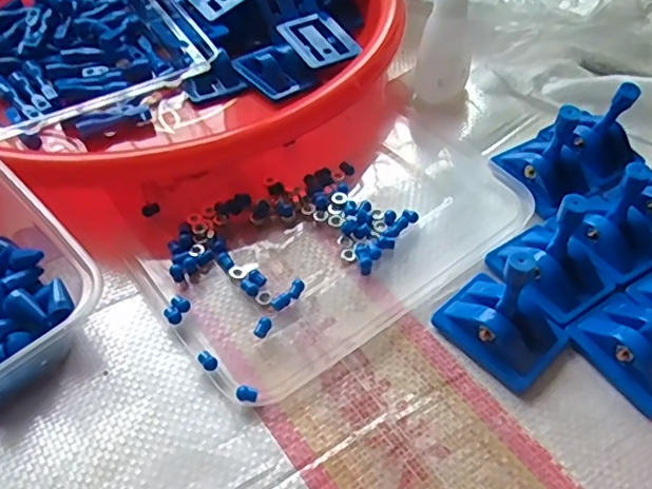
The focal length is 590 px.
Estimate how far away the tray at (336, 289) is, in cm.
27.0
